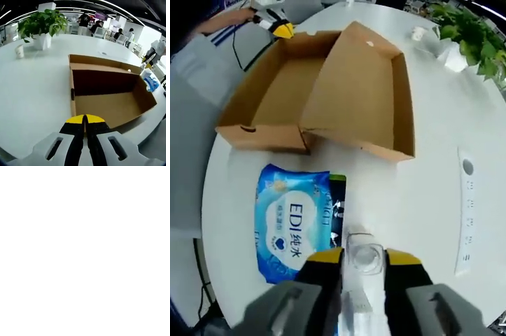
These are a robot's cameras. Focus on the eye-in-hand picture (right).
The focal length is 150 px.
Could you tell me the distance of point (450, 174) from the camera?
23.6 cm

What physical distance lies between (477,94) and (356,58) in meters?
0.51

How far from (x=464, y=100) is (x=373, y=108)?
364 mm

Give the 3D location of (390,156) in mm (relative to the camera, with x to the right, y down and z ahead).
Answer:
(76, -17, 204)

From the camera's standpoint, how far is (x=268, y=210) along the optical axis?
0.611ft

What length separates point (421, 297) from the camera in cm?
3.5

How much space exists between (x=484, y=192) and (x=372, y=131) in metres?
0.32

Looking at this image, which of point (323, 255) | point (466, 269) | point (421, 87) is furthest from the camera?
point (421, 87)

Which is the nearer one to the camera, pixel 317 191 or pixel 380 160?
pixel 317 191

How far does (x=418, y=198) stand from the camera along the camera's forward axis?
0.733 ft

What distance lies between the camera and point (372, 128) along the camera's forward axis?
219 millimetres

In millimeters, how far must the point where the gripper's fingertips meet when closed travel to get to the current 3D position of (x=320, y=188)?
101

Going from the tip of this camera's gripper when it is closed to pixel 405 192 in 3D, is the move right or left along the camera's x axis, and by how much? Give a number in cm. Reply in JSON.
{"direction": "right", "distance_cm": 8.0}

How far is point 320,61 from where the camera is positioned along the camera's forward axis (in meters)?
0.31

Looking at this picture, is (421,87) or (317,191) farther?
(421,87)

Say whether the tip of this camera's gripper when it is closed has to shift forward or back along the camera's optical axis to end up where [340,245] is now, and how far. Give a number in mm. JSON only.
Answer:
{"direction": "forward", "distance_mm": 81}

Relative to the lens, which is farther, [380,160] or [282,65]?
[282,65]

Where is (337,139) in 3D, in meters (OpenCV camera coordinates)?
(-0.001, -0.035, 0.175)

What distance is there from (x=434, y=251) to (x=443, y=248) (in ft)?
0.08

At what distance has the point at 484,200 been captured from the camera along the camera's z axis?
0.711 ft

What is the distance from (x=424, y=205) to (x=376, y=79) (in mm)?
252

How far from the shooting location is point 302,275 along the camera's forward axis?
62 millimetres

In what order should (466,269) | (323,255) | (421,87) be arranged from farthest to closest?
(421,87) → (466,269) → (323,255)

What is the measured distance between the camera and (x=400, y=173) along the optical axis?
0.24 metres

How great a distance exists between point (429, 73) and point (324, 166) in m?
0.42

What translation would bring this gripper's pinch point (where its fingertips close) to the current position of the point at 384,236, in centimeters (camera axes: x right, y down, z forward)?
(3.8, 4.3, 8.9)

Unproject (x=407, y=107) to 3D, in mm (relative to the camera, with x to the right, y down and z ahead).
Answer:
(117, -110, 224)
